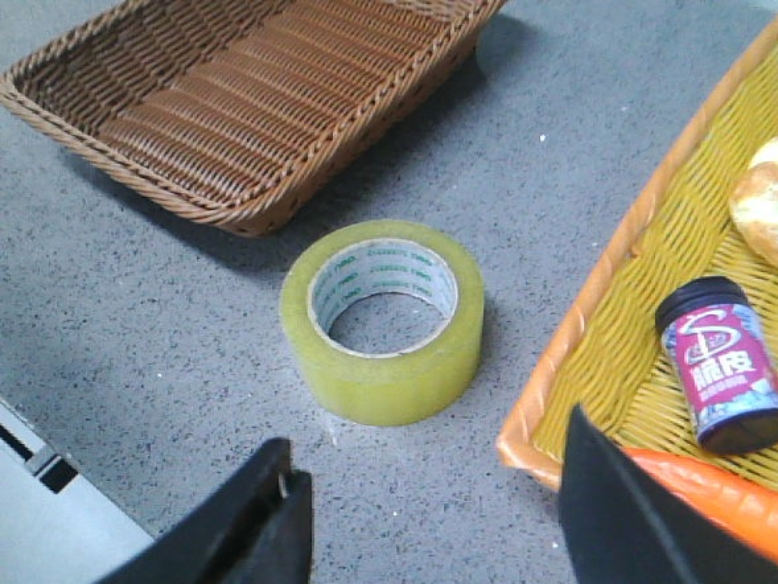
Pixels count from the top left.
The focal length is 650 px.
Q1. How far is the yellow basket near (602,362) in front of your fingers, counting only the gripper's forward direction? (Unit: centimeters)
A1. That'd be 19.9 cm.

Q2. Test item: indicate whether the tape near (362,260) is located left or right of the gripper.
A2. Left, no doubt.

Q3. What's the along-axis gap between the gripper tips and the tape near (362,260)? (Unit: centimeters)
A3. That'd be 27.0 cm.

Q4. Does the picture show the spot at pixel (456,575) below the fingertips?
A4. Yes.

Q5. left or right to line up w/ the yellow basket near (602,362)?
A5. Right, as far as I can tell.

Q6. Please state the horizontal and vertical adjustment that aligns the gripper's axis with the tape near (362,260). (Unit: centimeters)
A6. The in-plane displacement from the gripper axis to the tape near (362,260) amounts to 3.8 cm left and 4.1 cm down.

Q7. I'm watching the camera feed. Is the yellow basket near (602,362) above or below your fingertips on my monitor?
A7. In the shot, the yellow basket near (602,362) is above the fingertips.

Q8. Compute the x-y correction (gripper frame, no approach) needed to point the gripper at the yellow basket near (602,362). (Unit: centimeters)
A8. It's 8.8 cm right and 7.3 cm down in the gripper's frame.

